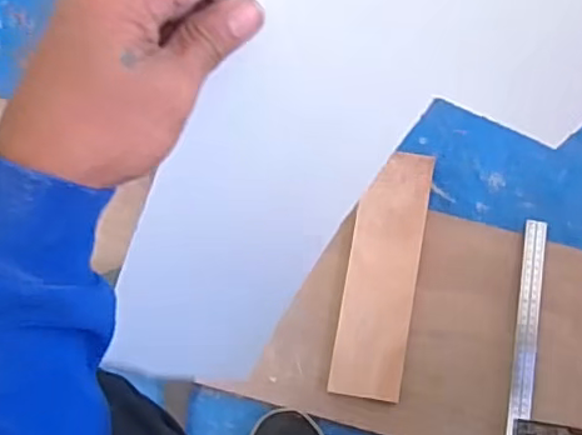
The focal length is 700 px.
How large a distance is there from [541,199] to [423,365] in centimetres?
25.6

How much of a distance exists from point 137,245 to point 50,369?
5.78 inches

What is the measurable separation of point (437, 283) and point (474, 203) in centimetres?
12.3

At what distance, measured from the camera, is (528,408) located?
0.74 m

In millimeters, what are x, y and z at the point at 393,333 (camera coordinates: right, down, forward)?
(122, 137, 801)

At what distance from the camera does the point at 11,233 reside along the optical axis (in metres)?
0.30

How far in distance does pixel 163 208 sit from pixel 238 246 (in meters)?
0.06

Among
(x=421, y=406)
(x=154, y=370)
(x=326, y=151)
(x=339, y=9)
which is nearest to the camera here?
(x=339, y=9)

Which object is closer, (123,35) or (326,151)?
(123,35)

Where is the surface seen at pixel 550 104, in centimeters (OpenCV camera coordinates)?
(14.8, -6.4, 38.6)

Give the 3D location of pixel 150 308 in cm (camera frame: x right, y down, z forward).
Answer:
(-9.6, 6.5, 50.1)

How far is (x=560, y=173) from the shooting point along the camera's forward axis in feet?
2.78

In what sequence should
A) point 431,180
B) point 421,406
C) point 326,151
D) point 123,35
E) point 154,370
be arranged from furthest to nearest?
1. point 431,180
2. point 421,406
3. point 154,370
4. point 326,151
5. point 123,35

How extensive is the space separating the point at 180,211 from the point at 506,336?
0.47m

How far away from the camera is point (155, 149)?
0.33 m

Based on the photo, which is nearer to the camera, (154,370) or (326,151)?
(326,151)

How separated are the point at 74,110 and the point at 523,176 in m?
0.66

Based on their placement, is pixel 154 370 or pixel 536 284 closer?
pixel 154 370

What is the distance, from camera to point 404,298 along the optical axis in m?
0.81

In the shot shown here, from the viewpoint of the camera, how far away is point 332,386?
78.4cm

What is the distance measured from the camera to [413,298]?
0.81 meters

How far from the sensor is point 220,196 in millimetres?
447

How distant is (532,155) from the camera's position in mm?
855
